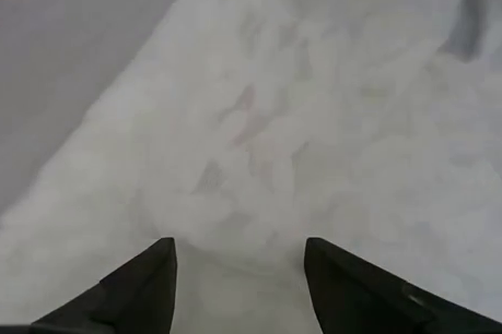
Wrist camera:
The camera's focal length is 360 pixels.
1. After a 1.6 centimetres push forward along its pointing axis, is the end effector still shy of the white cloth at <238, 202>?
Yep
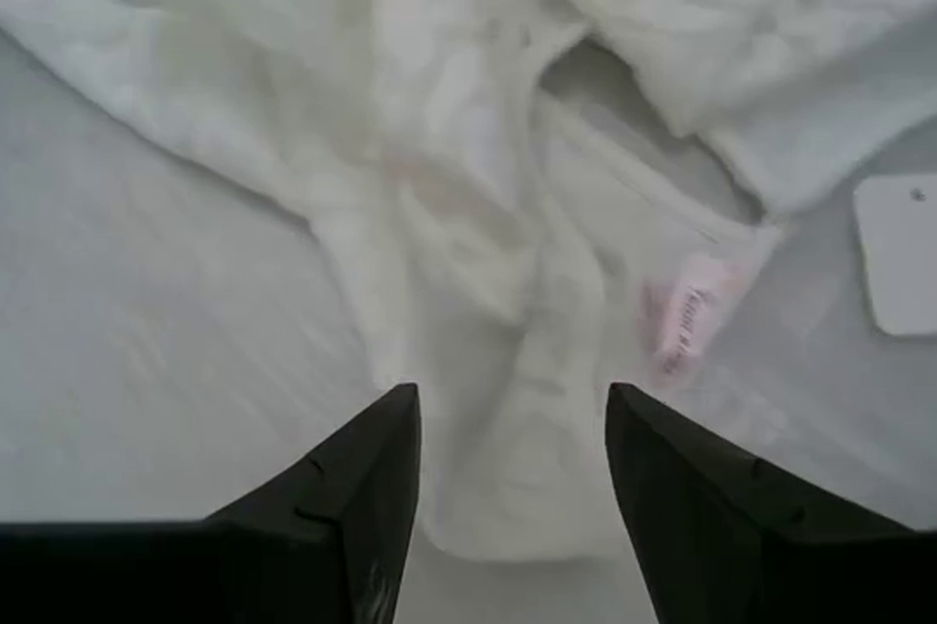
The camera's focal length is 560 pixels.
2. After a 14 centimetres push forward along its pointing axis, is the end effector still shy of the pink label at <685, 325>?
Nope
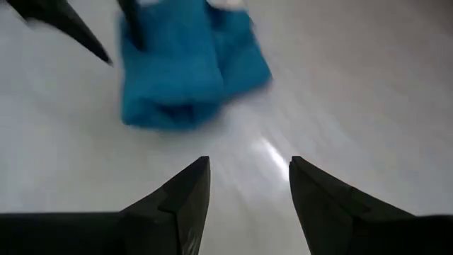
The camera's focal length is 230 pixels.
3. After a 18 centimetres push forward along its pointing axis, is the end effector still shy of the garment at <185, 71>?
Nope
